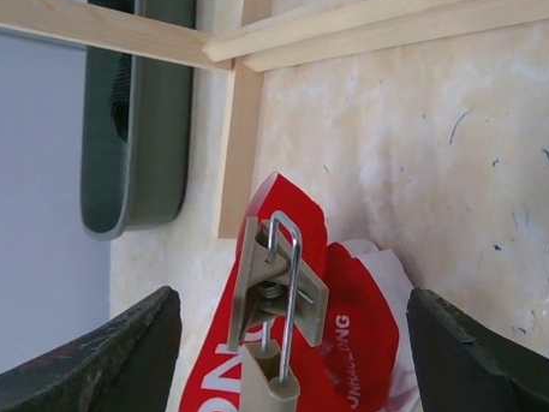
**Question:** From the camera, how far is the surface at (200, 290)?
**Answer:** around 49 cm

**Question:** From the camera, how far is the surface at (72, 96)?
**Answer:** around 87 cm

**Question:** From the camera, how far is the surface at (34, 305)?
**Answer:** around 80 cm

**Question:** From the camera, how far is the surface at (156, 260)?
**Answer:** around 61 cm

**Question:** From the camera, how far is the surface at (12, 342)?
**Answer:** around 78 cm

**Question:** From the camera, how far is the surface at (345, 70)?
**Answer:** around 31 cm

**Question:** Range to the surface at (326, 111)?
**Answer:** around 32 cm

